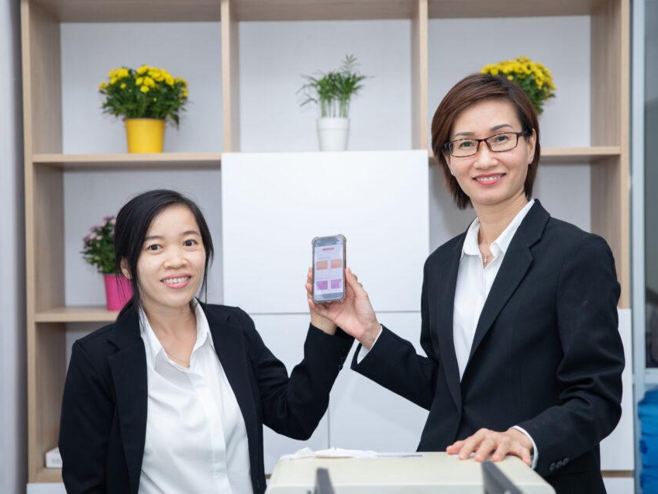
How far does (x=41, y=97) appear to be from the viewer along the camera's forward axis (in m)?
2.77

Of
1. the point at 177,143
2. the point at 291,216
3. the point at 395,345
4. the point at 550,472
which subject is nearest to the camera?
the point at 550,472

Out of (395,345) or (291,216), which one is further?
(291,216)

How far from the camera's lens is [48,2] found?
271 cm

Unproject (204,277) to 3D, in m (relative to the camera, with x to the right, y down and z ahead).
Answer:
(-0.31, 0.08, 1.76)

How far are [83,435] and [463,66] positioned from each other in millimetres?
2224

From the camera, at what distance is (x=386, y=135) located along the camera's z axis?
3018 mm

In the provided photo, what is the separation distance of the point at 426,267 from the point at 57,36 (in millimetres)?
2114

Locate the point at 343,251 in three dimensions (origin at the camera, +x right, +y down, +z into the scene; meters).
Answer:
(0.03, 0.01, 1.58)

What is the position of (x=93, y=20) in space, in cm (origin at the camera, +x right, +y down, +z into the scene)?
(-101, -97, 298)

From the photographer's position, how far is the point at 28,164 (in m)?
2.62

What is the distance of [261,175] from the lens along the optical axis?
256 centimetres

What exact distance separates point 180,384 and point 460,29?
2.11 meters

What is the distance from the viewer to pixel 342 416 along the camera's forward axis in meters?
2.56

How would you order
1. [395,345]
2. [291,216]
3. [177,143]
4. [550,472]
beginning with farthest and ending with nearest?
[177,143], [291,216], [395,345], [550,472]

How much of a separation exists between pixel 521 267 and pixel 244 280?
1.39 m

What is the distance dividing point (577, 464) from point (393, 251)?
1308 millimetres

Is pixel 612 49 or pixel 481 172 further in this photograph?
pixel 612 49

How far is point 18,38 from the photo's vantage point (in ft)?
8.79

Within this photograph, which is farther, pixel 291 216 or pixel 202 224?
pixel 291 216

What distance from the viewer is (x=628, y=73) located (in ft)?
8.63

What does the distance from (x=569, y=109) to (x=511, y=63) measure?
0.51 meters

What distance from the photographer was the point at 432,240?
119 inches
